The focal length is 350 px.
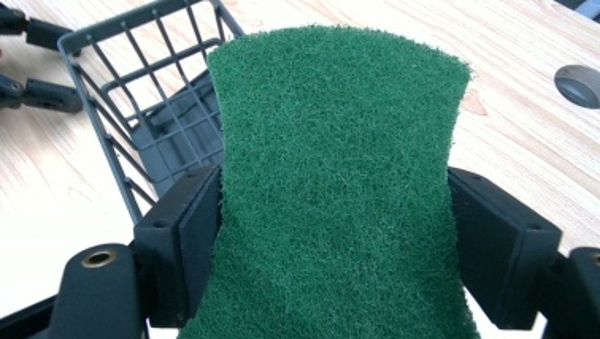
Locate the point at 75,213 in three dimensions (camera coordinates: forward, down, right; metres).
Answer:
(0.253, 0.032, -0.166)

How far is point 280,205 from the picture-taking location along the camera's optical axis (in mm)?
79

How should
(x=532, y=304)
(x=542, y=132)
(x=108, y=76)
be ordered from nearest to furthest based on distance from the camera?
(x=532, y=304)
(x=542, y=132)
(x=108, y=76)

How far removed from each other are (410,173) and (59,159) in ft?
0.953

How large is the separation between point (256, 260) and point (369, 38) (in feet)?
0.197

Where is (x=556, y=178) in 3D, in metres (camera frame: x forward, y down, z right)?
(0.264, 0.007, 0.198)

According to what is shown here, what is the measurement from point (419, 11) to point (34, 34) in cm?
34.7

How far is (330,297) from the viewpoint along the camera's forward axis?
2.96 inches

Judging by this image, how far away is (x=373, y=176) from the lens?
0.079 metres

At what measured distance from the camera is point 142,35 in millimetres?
334

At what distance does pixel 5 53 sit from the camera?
32.4 cm

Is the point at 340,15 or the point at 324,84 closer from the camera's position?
the point at 324,84

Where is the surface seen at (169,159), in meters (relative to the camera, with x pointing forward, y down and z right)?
(0.249, -0.007, -0.094)

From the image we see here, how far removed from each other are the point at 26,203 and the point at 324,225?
10.90 inches

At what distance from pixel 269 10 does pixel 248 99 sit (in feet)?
0.991

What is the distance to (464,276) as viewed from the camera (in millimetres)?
79

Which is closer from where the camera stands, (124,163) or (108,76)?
(124,163)

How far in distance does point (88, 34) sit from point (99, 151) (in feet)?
0.370

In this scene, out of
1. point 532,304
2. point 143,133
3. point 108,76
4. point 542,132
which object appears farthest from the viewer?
point 108,76

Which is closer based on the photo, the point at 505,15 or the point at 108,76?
the point at 108,76

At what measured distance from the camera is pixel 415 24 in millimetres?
339

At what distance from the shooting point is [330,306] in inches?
2.95

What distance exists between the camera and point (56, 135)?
0.284 m
